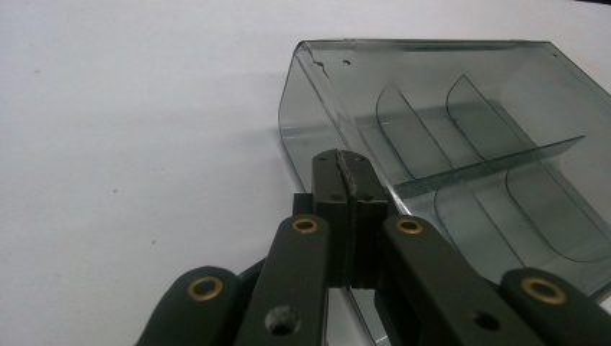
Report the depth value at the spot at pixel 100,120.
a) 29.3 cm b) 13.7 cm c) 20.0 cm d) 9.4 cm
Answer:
b
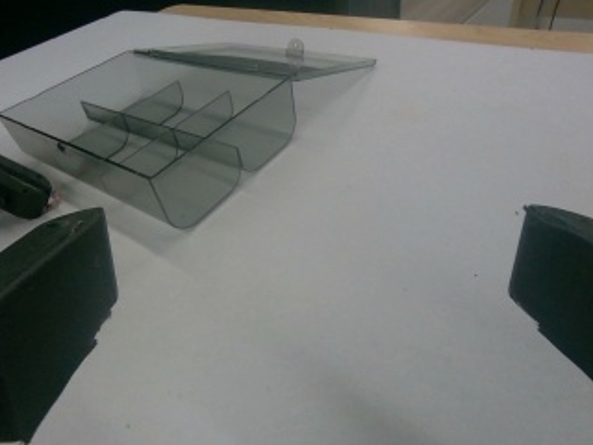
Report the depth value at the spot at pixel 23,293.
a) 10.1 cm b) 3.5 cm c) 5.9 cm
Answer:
c
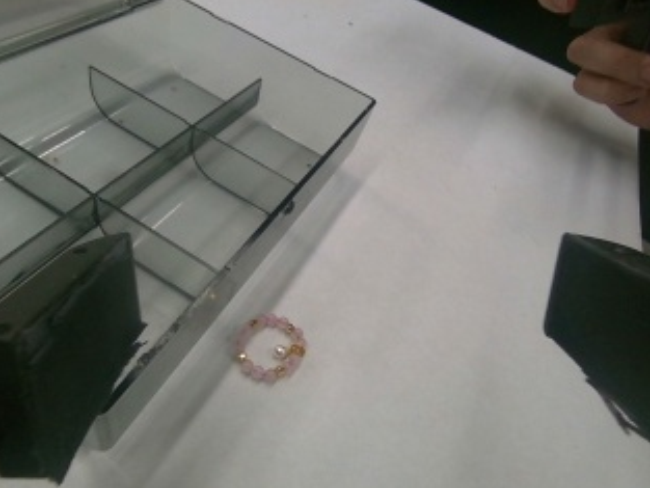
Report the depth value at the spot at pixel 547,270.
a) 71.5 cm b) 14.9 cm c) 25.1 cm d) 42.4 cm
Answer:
c
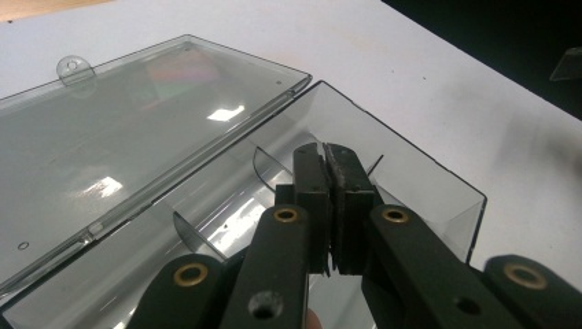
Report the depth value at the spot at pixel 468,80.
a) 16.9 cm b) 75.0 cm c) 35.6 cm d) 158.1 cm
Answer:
c
